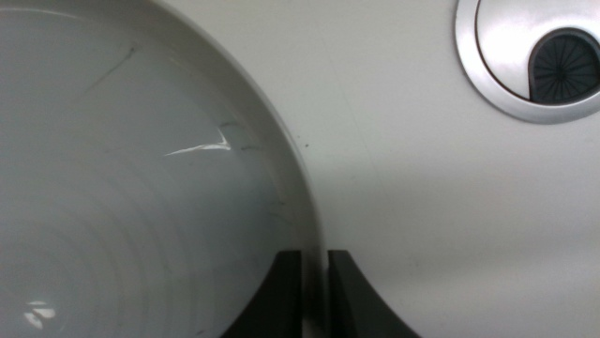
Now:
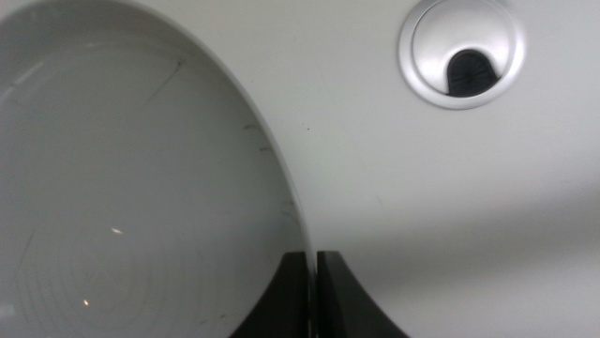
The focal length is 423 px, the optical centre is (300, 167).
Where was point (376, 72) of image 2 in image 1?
[418, 61]
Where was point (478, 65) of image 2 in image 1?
[577, 54]
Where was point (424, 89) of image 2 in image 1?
[493, 90]
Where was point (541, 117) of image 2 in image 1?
out of view
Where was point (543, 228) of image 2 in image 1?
out of view
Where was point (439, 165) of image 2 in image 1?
[510, 210]
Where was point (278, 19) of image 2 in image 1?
out of view
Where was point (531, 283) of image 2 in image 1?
out of view
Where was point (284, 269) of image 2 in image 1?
on the gripper
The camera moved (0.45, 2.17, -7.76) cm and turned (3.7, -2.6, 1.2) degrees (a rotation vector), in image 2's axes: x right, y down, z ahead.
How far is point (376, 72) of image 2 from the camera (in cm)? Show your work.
Same point in image 1: (418, 61)
Lens distortion: small
Without the rotation = (418, 61) rotated by (-3.7, 2.6, -1.2) degrees = (435, 86)
Disparity in x = 435 - 376 = 59 px
Pixels from centre = 435 - 300 = 135 px
Depth = (focal length · move right - pixels from centre · move ahead) / disparity = (423 · 0.45 - 135 · (-7.76)) / 59 = (190.35 - (-1047.6)) / 59 = 1237.95 / 59 = 21.0 cm
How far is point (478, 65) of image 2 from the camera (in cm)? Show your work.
Same point in image 1: (577, 54)
Lens distortion: small
Without the rotation = (577, 54) rotated by (-3.7, 2.6, -1.2) degrees = (598, 74)
Disparity in x = 598 - 478 = 120 px
Pixels from centre = 598 - 300 = 298 px
Depth = (focal length · move right - pixels from centre · move ahead) / disparity = (423 · 0.45 - 298 · (-7.76)) / 120 = (190.35 - (-2312.48)) / 120 = 2502.83 / 120 = 20.9 cm
